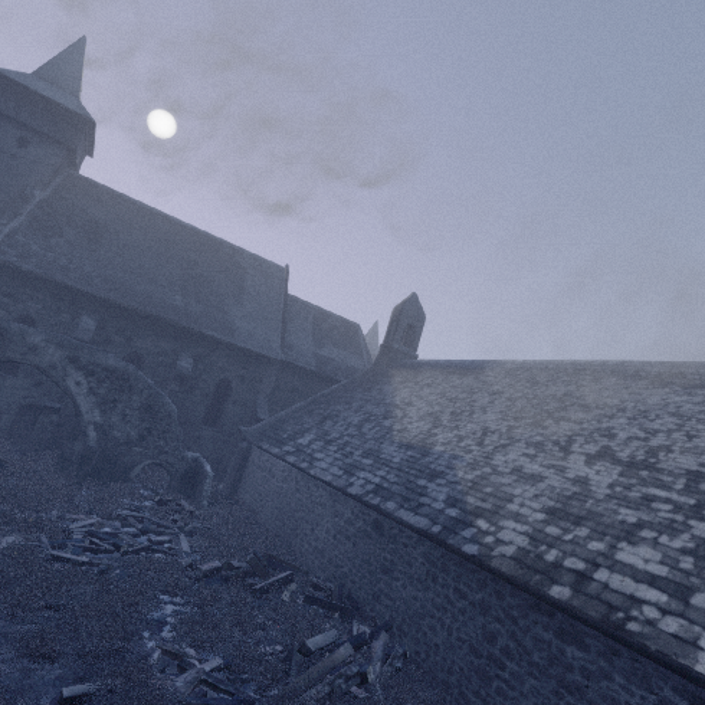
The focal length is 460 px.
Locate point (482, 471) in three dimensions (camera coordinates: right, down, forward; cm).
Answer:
(334, 302, 1148)

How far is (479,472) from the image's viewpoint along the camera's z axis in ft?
37.6

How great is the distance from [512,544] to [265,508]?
11.8 metres

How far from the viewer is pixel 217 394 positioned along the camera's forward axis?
24236mm

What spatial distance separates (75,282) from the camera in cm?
2081

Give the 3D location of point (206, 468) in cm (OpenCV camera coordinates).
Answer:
(-551, 446, 1807)

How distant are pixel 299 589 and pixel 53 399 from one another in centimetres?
1377

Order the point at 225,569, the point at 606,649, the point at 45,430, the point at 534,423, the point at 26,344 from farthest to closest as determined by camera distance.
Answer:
the point at 45,430, the point at 26,344, the point at 534,423, the point at 225,569, the point at 606,649

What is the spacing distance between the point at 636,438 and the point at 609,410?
69.2 inches

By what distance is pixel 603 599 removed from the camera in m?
6.76

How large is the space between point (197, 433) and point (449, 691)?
17803mm

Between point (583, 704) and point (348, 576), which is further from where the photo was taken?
point (348, 576)

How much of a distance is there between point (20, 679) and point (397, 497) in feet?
25.7

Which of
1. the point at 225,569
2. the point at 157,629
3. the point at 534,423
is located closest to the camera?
the point at 157,629

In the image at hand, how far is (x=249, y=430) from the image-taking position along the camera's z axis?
22786 mm

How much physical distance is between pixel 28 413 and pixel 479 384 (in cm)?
1873

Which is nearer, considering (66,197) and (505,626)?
(505,626)

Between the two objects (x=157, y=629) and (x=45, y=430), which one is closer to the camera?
(x=157, y=629)

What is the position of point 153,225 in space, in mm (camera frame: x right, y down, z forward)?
(-10731, -6908, 25813)

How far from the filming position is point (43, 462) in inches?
689

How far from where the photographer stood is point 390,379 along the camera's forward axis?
22614 millimetres

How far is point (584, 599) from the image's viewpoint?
22.6 ft

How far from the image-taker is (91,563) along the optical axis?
10.6 meters
